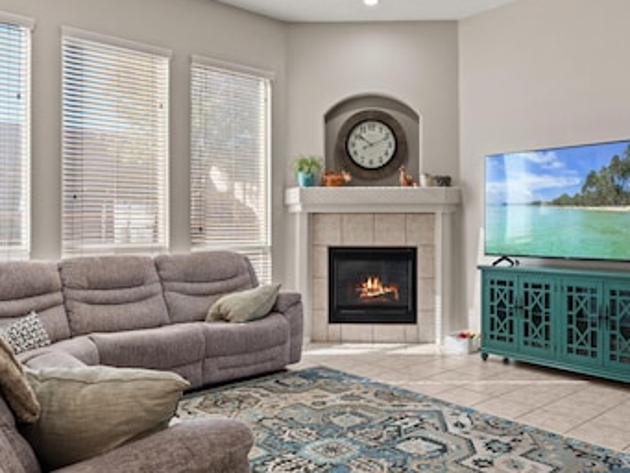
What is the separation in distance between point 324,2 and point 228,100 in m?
1.26

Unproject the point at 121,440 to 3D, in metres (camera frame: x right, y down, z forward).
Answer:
(-0.51, 0.54, 1.59)

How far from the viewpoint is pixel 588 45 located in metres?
4.46

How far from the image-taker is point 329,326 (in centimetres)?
576

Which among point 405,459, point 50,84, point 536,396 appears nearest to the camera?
point 405,459

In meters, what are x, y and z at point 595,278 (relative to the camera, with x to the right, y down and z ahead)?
(2.00, 0.29, 3.93)

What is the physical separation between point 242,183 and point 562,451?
12.2 ft

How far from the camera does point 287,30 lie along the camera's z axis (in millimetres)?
5840

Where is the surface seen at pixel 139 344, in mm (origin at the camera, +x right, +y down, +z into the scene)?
(-1093, 679, 3779)

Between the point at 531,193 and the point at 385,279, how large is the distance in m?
1.78

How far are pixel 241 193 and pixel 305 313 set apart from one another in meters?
1.34

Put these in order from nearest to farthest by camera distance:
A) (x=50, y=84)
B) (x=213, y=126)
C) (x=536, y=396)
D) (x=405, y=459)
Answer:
1. (x=405, y=459)
2. (x=536, y=396)
3. (x=50, y=84)
4. (x=213, y=126)

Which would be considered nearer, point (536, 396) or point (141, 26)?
point (536, 396)

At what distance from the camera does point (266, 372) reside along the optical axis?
4.42 meters

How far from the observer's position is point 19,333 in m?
3.68

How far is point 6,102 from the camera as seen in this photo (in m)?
4.28

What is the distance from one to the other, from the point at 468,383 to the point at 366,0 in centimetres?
342

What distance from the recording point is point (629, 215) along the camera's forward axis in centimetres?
389

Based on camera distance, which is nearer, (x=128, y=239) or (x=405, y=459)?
(x=405, y=459)

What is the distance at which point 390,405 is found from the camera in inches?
142

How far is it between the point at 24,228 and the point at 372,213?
2.96 m

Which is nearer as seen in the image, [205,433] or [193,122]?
[205,433]

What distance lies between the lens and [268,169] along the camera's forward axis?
5716 mm
